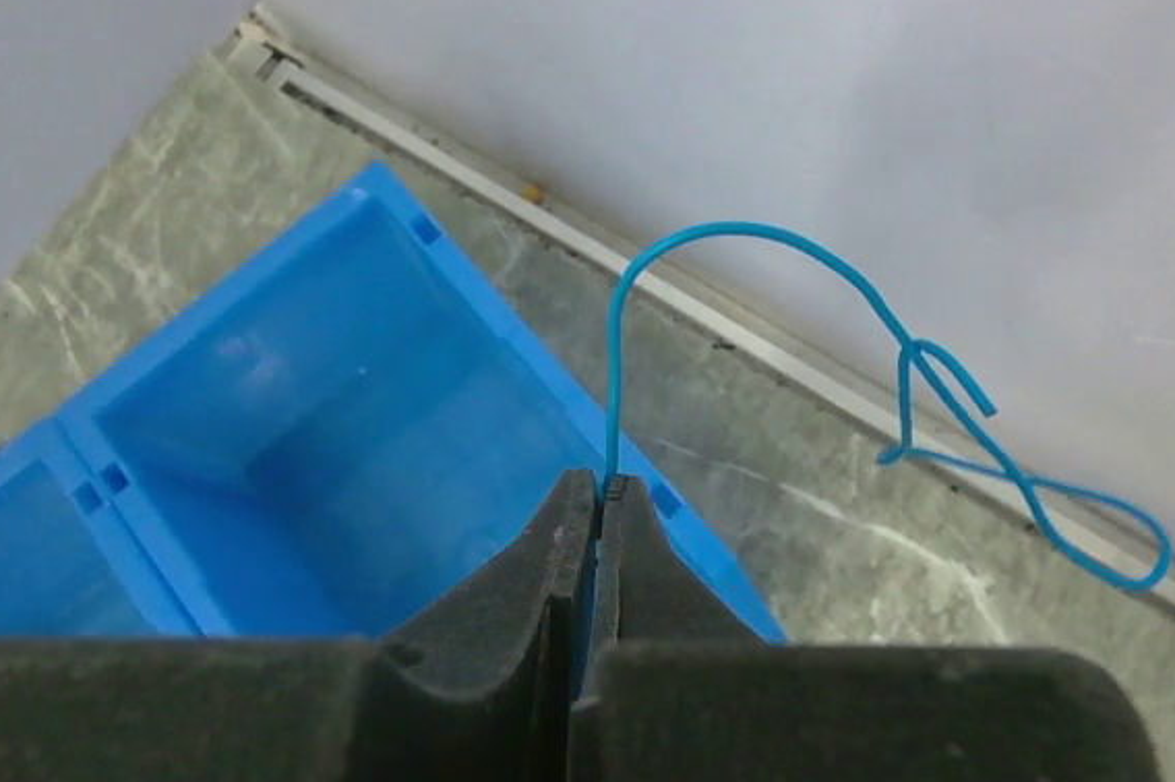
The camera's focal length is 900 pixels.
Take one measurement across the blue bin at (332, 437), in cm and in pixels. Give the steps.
True span ≈ 14.9 cm
Edges: (161, 569), (503, 305)
Apparent span = √((503 − 161)² + (569 − 305)²) = 432 px
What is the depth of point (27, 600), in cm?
38.1
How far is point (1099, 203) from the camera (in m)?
0.252
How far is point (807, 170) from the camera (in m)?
0.325
